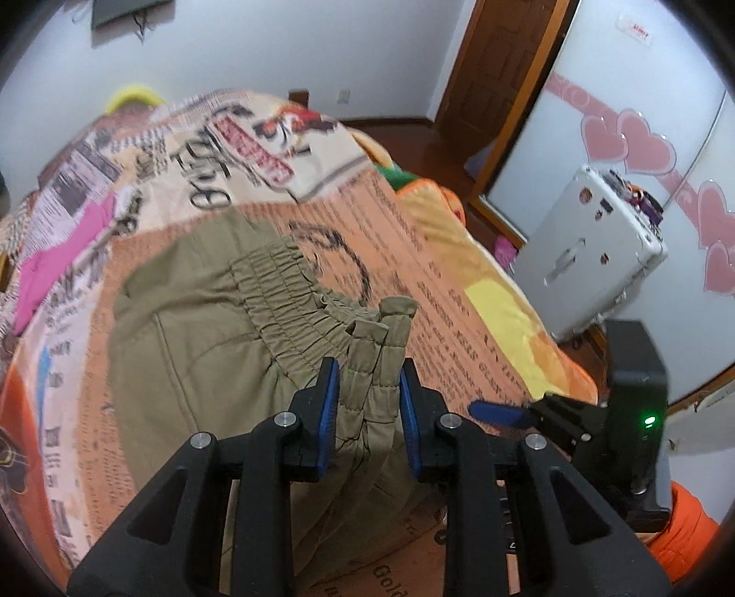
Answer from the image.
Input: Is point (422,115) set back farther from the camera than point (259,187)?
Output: yes
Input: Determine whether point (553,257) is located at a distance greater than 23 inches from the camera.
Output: yes
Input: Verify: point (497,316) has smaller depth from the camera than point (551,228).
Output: yes
